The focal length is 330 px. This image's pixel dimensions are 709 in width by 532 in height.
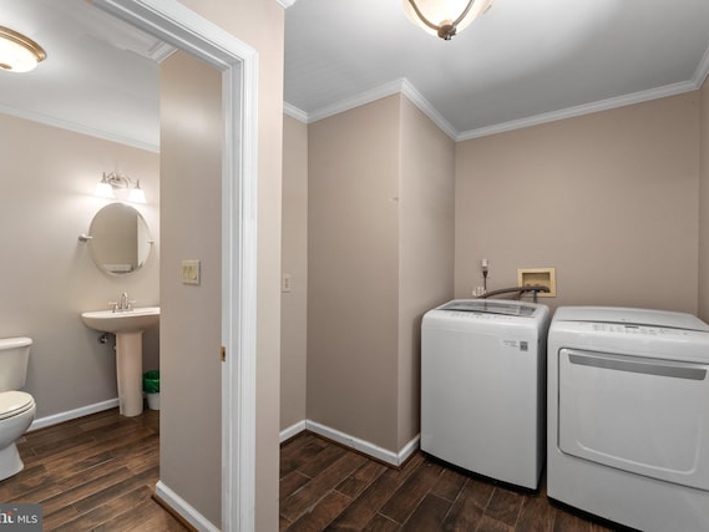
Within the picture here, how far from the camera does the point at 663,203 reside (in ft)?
6.65

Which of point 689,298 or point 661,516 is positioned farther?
point 689,298

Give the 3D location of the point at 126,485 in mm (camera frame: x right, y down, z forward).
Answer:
(-1247, 1200, 1809)

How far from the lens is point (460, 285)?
2.72m

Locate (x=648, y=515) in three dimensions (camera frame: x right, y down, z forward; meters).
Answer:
(1.30, 1.10, 1.46)

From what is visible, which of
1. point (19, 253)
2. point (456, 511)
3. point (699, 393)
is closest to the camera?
point (699, 393)

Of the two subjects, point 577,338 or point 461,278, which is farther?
point 461,278

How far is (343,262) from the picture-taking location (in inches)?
89.1

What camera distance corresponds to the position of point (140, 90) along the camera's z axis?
6.82 feet

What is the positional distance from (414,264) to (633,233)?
1.41m

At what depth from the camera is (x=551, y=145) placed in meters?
2.36

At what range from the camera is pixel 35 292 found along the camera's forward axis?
242 centimetres

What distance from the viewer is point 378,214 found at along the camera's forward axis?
81.9 inches

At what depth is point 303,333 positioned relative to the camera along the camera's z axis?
244cm

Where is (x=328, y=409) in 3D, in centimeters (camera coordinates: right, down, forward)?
(-18, 102, 235)

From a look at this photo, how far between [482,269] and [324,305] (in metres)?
1.28

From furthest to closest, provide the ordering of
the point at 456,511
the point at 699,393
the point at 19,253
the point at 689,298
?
the point at 19,253 > the point at 689,298 > the point at 456,511 > the point at 699,393

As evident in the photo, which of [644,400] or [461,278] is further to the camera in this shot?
[461,278]

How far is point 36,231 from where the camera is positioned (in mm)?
2423

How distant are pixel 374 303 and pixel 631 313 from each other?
1444 millimetres

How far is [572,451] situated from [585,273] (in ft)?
3.86

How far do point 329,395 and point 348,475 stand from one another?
53 cm

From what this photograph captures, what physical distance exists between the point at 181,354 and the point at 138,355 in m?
1.48
